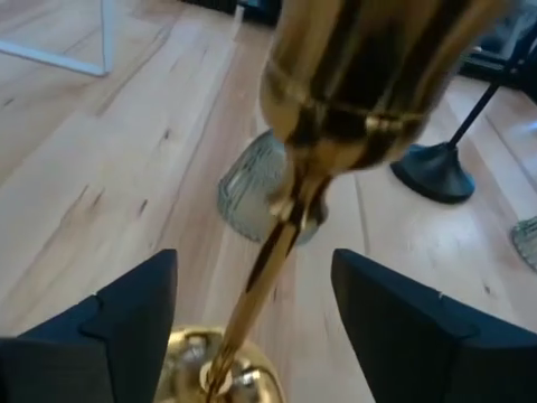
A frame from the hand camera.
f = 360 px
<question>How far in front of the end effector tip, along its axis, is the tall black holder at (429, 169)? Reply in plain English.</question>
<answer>The approach depth from the fingertips to the tall black holder at (429, 169) is about 18.9 centimeters.</answer>
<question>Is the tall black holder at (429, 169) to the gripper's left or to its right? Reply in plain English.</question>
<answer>Relative to the end effector, the tall black holder at (429, 169) falls on the right.</answer>
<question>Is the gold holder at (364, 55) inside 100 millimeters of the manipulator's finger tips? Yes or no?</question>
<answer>yes</answer>
